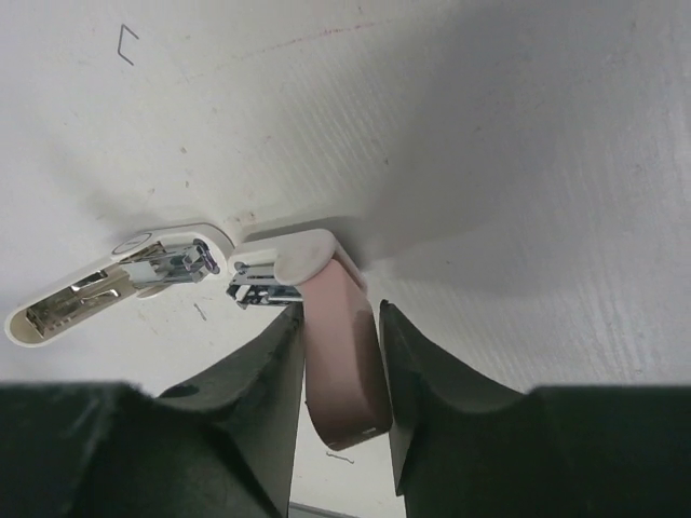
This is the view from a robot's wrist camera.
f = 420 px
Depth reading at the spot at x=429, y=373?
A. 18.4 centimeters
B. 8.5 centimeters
B
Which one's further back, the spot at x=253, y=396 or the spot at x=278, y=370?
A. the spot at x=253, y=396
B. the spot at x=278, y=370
B
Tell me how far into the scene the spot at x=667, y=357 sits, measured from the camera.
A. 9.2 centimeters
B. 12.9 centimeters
B
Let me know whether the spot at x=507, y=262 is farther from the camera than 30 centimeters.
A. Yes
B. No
B
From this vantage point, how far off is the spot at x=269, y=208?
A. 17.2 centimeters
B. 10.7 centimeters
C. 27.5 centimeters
A
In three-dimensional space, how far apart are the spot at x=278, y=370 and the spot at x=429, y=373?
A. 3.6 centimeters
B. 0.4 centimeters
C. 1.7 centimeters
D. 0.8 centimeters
A
